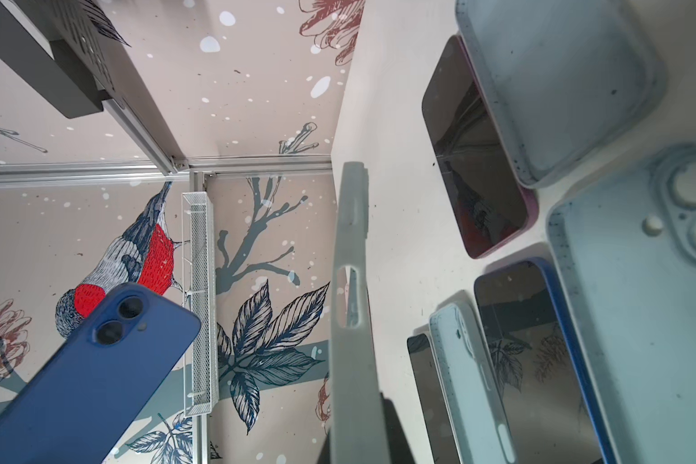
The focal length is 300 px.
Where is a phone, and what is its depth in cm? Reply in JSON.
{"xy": [74, 386], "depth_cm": 19.5}
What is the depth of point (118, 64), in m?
0.510
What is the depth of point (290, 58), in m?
0.548
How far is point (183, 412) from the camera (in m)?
0.700
